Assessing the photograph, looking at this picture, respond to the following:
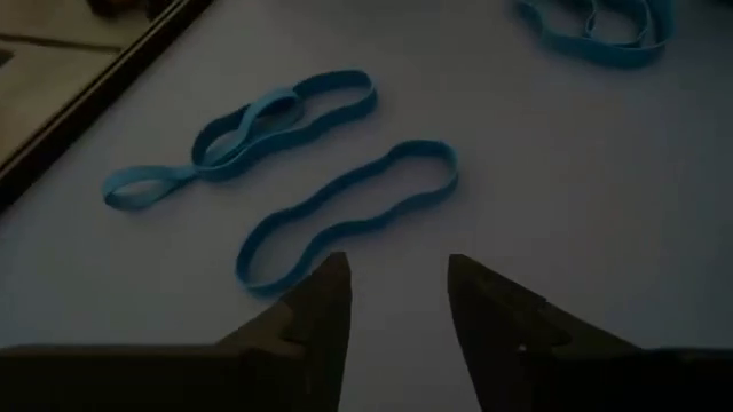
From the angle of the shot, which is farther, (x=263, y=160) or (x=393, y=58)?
(x=393, y=58)

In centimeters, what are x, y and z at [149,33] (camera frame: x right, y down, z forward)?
(-23.1, -18.5, 38.5)

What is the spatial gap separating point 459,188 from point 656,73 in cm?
17.4

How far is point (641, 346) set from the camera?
0.172 m

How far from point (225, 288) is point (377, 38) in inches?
10.13

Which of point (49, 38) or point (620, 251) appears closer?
point (620, 251)

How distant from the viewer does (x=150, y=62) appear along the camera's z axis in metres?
0.381

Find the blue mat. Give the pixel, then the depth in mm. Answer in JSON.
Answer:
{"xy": [448, 174], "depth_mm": 243}

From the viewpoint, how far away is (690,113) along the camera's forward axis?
0.787 ft

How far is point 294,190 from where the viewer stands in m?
0.257

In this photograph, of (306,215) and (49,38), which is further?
(49,38)

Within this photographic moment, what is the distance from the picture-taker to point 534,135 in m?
0.250

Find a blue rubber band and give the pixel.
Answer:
(343, 211)

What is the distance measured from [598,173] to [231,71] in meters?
0.318

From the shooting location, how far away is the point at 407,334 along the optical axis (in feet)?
0.629

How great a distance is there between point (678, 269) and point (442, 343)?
0.417 ft

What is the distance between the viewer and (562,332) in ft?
0.206

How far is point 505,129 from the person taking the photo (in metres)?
0.257

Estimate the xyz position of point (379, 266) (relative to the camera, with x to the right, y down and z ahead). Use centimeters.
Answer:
(0.6, 3.3, 21.6)
